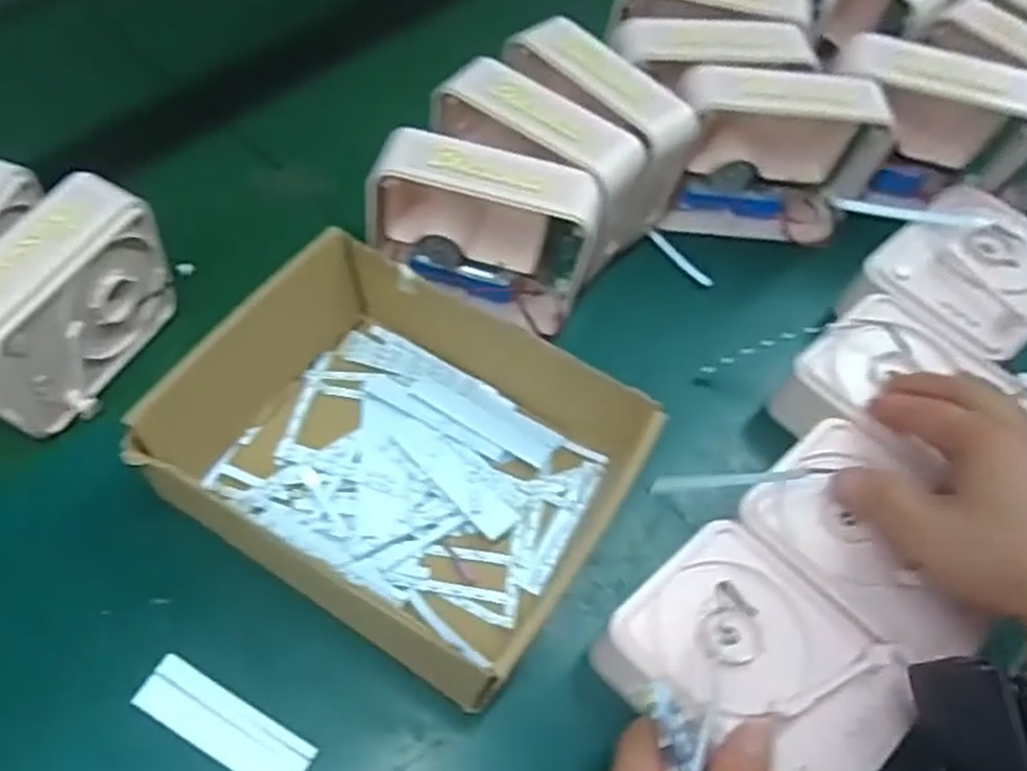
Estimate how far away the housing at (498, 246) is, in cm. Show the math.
Endpoints: (372, 166), (589, 271)
Actual span ≈ 14.4 cm
Apparent span = √((589 - 372)² + (271 - 166)²) = 241 px
Focal length ≈ 800 px
Distance from the camera = focal length × actual span / apparent span = 800 × 14.4 / 241 = 47.8 cm
